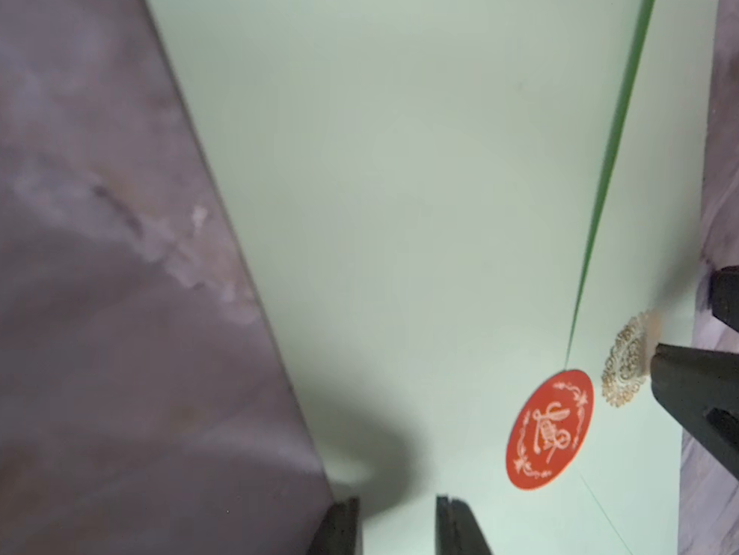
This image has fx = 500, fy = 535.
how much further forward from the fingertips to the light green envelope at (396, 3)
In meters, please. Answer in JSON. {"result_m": 0.015}
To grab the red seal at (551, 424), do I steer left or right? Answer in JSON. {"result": "right"}
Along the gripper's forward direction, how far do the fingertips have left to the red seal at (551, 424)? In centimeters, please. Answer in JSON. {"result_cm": 2.8}
